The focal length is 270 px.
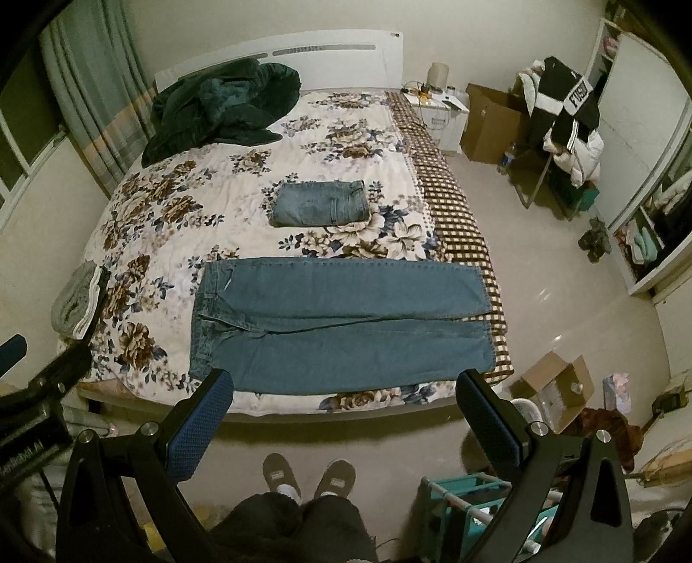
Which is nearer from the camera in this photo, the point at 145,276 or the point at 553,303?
the point at 145,276

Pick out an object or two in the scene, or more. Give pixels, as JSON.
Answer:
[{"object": "teal rack", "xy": [467, 503]}, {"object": "clothes-laden chair", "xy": [562, 126]}]

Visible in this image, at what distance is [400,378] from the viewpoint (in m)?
0.701

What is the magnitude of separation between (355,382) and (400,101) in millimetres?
1872

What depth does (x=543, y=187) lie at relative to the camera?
1.981 meters

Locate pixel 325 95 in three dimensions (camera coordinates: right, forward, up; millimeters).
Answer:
(-152, 1543, 1469)

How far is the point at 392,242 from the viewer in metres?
0.858

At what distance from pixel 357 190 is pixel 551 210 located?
6.881 ft

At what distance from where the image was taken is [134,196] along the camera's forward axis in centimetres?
103.1

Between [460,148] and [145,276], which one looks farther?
[460,148]

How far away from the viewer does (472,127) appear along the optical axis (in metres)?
1.832

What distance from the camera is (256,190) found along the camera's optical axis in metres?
0.994

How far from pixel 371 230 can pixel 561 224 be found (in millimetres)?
2088

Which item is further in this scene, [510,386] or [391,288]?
[510,386]

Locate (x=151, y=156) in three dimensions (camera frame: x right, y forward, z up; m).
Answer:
(-1.218, 1.158, 0.869)

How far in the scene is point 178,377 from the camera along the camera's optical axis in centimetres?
66.3

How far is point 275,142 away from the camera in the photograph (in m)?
1.191

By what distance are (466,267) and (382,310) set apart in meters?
0.329
